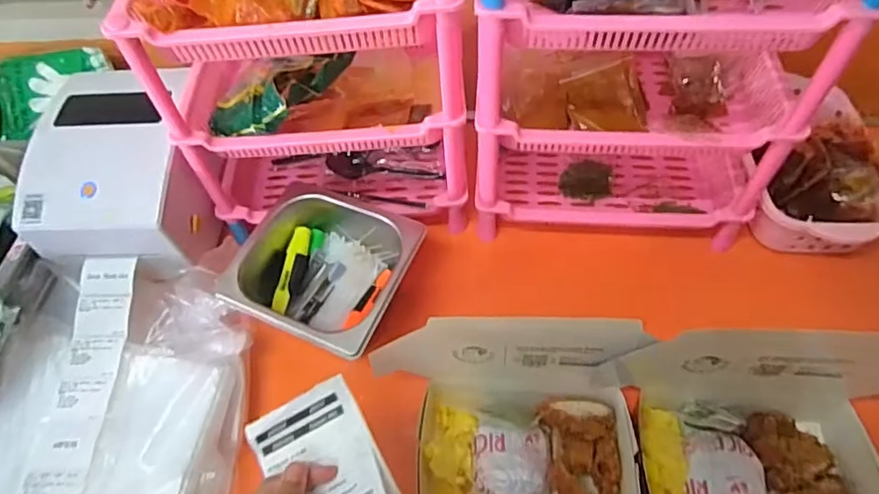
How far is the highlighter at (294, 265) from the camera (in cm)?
65.3
